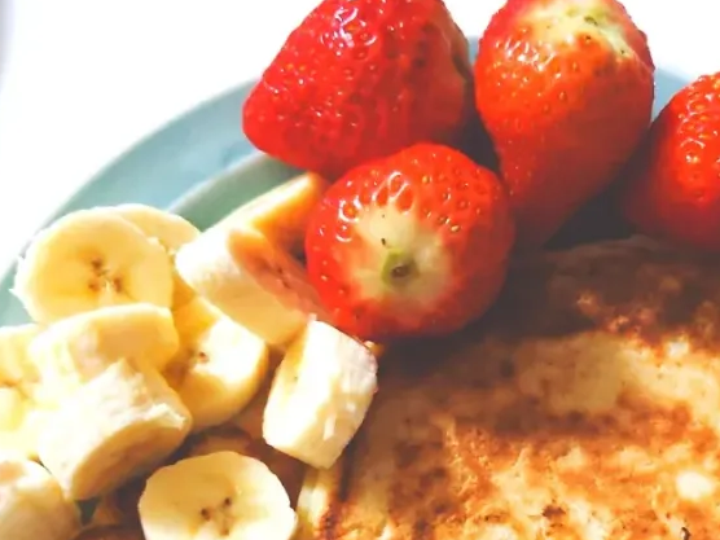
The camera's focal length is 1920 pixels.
### Please determine how far apart the banana chunk seen at (91, 267) and the banana slice seen at (216, 522) are. Answer in a sentence.
From the banana chunk seen at (91, 267) to the banana slice seen at (216, 522) it is 2.1 in.

### how far away is the strawberry seen at (562, 97) from the camera in this shot
Answer in a sentence.
In this image, the depth of the strawberry seen at (562, 97) is roughly 13.6 in.

### Quick question, how long is the banana chunk seen at (91, 267)? Answer in a sentence.
At full length, the banana chunk seen at (91, 267) measures close to 1.1 in.

